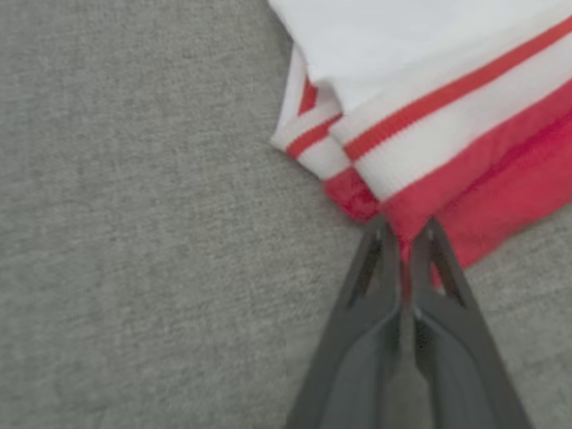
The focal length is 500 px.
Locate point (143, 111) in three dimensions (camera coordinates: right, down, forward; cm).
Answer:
(-3.2, -2.4, 12.8)

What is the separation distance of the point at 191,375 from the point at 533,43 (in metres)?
0.10

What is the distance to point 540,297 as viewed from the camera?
0.10 meters

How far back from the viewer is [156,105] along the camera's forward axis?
12.9 centimetres

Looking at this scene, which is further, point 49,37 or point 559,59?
point 49,37

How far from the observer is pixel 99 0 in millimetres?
153

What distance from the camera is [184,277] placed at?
10.5 cm

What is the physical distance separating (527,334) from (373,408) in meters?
0.04

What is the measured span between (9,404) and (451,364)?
0.246 ft

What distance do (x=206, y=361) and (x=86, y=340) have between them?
22 millimetres

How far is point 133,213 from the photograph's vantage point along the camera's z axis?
0.373 feet

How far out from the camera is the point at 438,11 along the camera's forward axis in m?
0.13

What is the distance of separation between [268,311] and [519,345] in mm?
50

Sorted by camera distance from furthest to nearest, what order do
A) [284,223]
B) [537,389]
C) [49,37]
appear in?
[49,37] > [284,223] > [537,389]

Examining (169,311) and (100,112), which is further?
(100,112)

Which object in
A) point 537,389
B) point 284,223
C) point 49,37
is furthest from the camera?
point 49,37

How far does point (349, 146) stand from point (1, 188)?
0.07 metres

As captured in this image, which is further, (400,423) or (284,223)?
(284,223)

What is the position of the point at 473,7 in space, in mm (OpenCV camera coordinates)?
(50, -57, 128)

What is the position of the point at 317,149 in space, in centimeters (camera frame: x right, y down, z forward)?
(0.7, -1.4, 11.3)

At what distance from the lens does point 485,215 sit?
103 millimetres

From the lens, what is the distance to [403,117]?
0.340 feet

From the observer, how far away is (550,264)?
100mm
